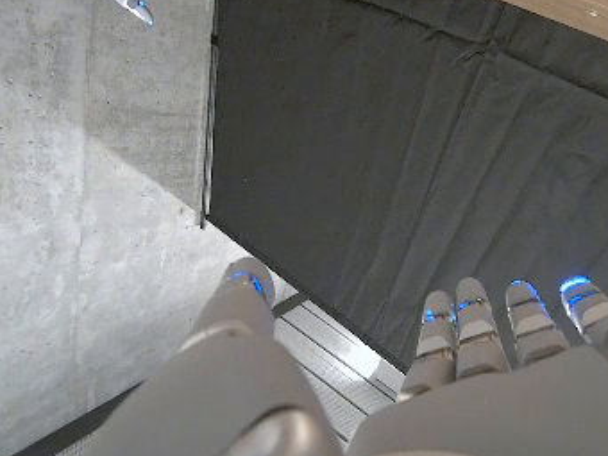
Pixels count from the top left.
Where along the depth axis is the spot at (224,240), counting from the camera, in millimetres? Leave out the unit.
1756

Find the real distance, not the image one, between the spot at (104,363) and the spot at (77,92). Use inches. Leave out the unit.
34.7

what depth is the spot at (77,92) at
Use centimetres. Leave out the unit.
109.9

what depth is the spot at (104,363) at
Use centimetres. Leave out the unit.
153.2

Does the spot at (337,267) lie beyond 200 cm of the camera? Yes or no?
no

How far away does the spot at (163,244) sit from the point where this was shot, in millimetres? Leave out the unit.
1510

